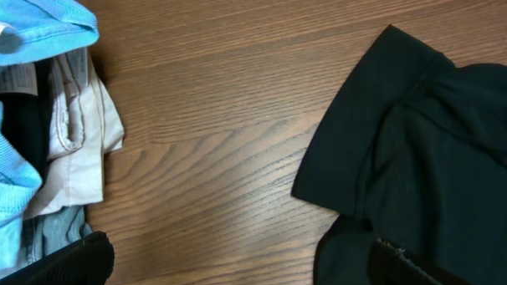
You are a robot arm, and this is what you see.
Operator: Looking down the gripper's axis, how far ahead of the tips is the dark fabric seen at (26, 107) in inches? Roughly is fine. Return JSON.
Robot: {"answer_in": 5}
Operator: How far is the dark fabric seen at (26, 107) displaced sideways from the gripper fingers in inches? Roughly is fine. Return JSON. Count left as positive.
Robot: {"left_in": 6}
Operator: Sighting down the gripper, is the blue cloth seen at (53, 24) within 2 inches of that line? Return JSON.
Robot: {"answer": false}
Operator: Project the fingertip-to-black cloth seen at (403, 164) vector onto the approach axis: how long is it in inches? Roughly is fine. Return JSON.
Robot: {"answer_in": 7}
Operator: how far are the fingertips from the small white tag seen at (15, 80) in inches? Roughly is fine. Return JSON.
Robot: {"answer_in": 8}
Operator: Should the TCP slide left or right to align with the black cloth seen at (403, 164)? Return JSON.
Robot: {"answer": "right"}
